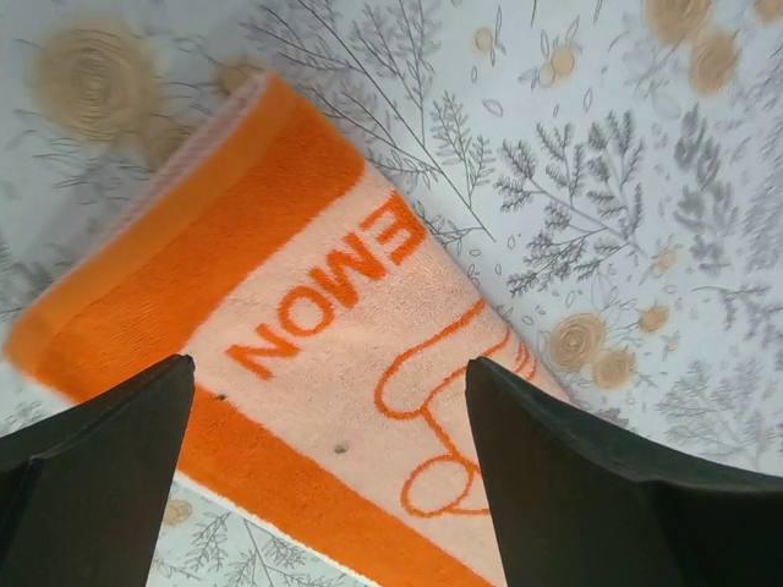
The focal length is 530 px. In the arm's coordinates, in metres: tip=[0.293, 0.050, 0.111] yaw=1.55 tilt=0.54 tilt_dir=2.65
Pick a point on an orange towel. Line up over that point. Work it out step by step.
Orange towel: at (272, 269)
Where the gripper would land: (276, 264)
Error right in the image ~ -0.002 m
Error up in the image ~ -0.003 m
Image right, in the arm's axes = (cos(yaw), sin(yaw)) = (cos(1.55), sin(1.55)) = (0.021, 1.000)
Image up, in the arm's axes = (-sin(yaw), cos(yaw)) = (-1.000, 0.021)
Move = error right * image right + error up * image up = -0.002 * (0.021, 1.000) + (-0.003) * (-1.000, 0.021) = (0.003, -0.002) m
Goal = tip + move = (0.293, 0.050) + (0.003, -0.002) = (0.296, 0.048) m
Length of the move = sqrt(0.003**2 + (-0.002)**2) = 0.004 m
Lined up already (within 0.02 m)? 0.004 < 0.02, so yes
